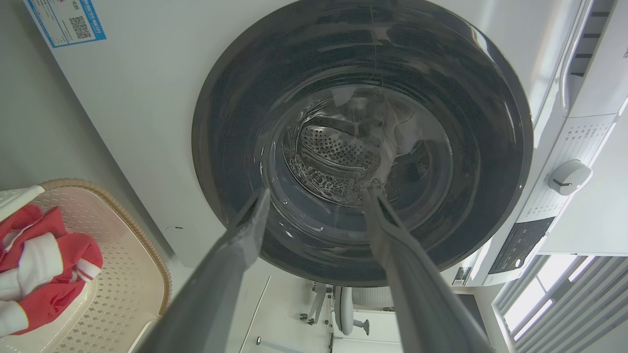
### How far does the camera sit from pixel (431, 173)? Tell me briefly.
Looks like 14.1 inches.

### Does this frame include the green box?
No.

